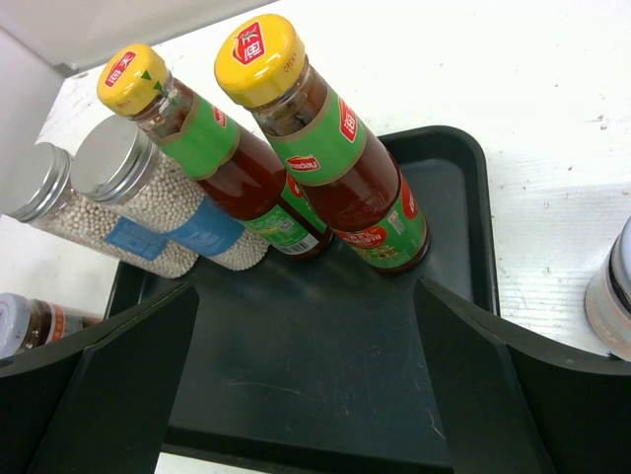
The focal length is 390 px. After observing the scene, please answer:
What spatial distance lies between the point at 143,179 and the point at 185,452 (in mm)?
199

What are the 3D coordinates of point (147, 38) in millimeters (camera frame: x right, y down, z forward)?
(-275, -327, 621)

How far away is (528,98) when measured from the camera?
28.8 cm

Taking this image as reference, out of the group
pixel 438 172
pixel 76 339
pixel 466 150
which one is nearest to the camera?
pixel 76 339

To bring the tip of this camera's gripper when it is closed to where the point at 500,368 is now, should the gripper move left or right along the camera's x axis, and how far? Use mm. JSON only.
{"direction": "right", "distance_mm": 42}

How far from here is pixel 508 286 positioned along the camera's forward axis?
247 millimetres

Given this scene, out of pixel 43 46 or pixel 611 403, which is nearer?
pixel 611 403

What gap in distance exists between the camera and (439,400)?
119mm

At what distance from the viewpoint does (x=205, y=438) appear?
0.295 meters

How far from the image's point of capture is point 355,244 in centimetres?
23.5

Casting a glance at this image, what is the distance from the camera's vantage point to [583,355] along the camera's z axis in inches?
2.96

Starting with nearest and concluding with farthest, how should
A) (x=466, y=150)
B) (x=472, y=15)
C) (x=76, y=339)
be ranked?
(x=76, y=339), (x=466, y=150), (x=472, y=15)

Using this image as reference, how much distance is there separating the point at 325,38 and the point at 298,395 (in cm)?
35.6

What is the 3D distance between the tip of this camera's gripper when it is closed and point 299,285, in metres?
0.166

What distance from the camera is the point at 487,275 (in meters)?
0.234

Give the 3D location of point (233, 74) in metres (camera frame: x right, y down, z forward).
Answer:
(-0.029, -0.057, 0.133)

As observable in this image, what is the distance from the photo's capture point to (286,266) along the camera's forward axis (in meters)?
0.327

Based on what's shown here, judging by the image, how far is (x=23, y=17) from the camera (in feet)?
2.047

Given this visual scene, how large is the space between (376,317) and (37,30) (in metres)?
0.752

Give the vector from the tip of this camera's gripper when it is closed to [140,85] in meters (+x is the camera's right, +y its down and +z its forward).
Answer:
(-0.072, -0.087, 0.018)

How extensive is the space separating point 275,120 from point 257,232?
0.132 meters

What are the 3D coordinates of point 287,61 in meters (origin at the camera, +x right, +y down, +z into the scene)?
(-0.010, -0.060, 0.130)

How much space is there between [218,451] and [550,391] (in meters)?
0.274

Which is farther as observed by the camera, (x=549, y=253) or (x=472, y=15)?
(x=472, y=15)

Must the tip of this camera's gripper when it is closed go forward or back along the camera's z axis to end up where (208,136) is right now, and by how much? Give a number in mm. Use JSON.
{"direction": "forward", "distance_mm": 51}

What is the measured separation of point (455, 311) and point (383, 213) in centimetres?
10.8
